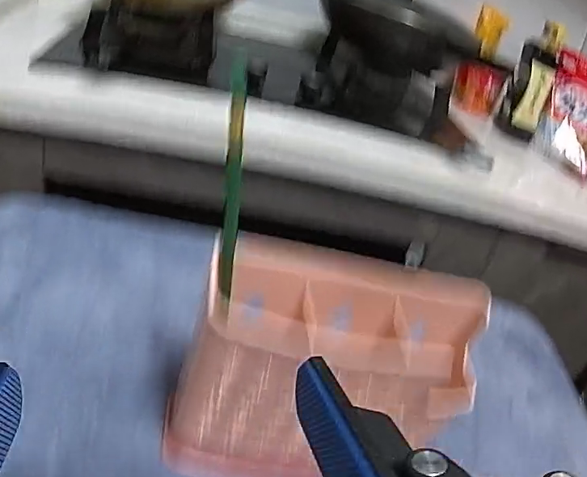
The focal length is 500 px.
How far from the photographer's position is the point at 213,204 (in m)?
0.681

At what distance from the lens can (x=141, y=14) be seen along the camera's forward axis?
78.7 cm

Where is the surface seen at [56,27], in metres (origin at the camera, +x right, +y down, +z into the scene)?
(-0.427, -0.408, 0.801)

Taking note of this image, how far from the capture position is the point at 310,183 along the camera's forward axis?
2.237 ft

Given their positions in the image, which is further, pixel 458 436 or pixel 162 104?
pixel 162 104

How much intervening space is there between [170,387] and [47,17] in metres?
0.844

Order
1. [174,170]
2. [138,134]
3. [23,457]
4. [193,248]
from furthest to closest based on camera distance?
[174,170] > [138,134] > [193,248] > [23,457]

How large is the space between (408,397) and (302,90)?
573mm

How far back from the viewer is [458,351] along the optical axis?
332 millimetres

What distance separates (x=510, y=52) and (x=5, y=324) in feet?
4.346

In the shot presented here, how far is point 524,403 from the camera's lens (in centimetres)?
47.3

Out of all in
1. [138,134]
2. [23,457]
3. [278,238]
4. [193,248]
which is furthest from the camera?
[278,238]

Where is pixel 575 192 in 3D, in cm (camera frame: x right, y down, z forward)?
(59.2, -8.7, 90.6)

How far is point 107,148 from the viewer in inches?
24.02

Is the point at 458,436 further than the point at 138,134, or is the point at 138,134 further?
the point at 138,134

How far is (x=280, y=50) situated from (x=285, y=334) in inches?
34.40

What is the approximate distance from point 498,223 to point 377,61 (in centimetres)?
33.8

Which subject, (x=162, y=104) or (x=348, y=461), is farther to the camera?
(x=162, y=104)

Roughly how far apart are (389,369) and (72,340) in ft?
0.796

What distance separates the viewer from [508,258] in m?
0.815

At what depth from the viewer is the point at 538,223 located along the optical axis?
758 millimetres

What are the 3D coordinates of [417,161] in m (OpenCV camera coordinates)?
(0.188, -0.111, 0.720)

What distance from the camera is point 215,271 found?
25.5 cm
